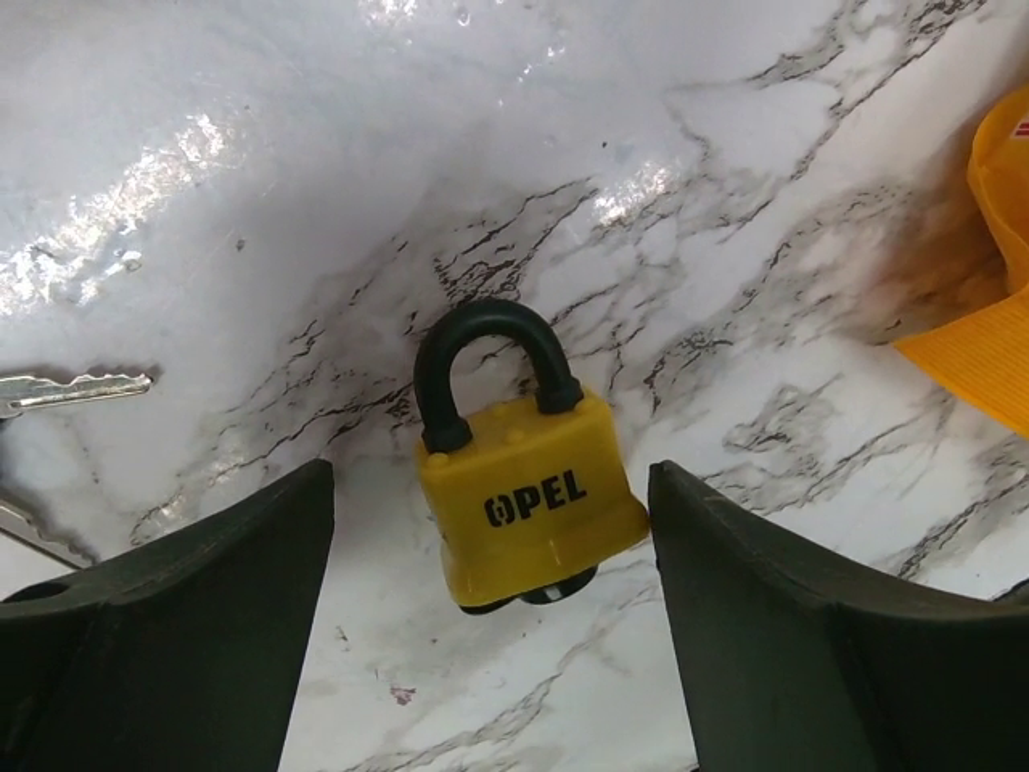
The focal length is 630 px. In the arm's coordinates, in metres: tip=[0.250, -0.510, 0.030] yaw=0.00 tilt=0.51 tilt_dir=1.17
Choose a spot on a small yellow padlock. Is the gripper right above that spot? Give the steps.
Small yellow padlock: at (534, 505)
Where the gripper would land: (491, 473)
Error right in the picture ≈ 0.006 m
Error up in the picture ≈ 0.001 m
Picture right, in the arm's axes = (cos(yaw), sin(yaw)) = (cos(0.00), sin(0.00)) = (1.000, 0.000)
Picture up, in the arm's axes = (-sin(yaw), cos(yaw)) = (0.000, 1.000)
Move = error right × picture right + error up × picture up = 0.006 × (1.000, 0.000) + 0.001 × (0.000, 1.000) = (0.006, 0.001) m
Target = tip + move = (0.250, -0.510) + (0.006, 0.001) = (0.256, -0.509) m
Length of the move = √(0.006² + 0.001²) = 0.006 m
Lined up (within 0.02 m)? 0.006 < 0.02, so yes
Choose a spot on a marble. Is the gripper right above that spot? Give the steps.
Marble: at (254, 192)
Where the gripper would land: (491, 473)
Error right in the picture ≈ -0.045 m
Error up in the picture ≈ 0.064 m
Picture right, in the arm's axes = (cos(yaw), sin(yaw)) = (cos(0.00), sin(0.00)) = (1.000, 0.000)
Picture up, in the arm's axes = (-sin(yaw), cos(yaw)) = (0.000, 1.000)
Move = error right × picture right + error up × picture up = -0.045 × (1.000, 0.000) + 0.064 × (0.000, 1.000) = (-0.045, 0.064) m
Target = tip + move = (0.250, -0.510) + (-0.045, 0.064) = (0.205, -0.446) m
Length of the move = √((-0.045)² + 0.064²) = 0.078 m
Lined up (within 0.02 m)? 0.078 ≥ 0.02, so no
